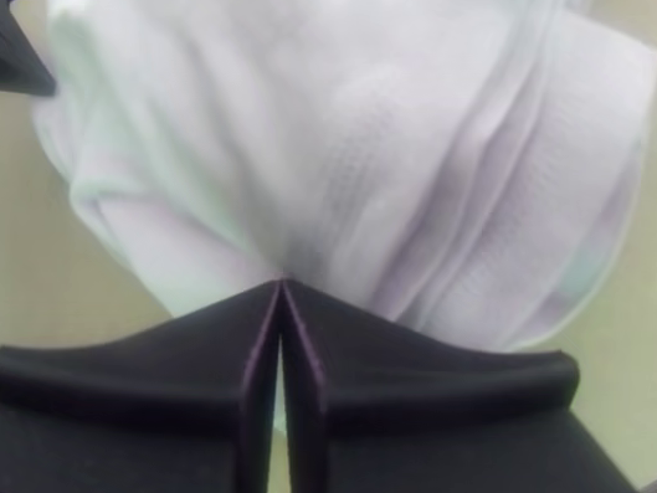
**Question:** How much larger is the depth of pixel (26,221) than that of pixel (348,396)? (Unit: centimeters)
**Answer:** 24.2cm.

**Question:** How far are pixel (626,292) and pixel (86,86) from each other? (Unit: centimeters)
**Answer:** 19.0cm.

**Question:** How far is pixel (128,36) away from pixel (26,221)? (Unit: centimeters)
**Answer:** 26.2cm.

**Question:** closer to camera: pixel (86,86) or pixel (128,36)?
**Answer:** Pixel (128,36).

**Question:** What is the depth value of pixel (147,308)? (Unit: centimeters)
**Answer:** 19.4cm.

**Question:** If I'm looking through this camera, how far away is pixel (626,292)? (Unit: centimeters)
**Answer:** 9.6cm.

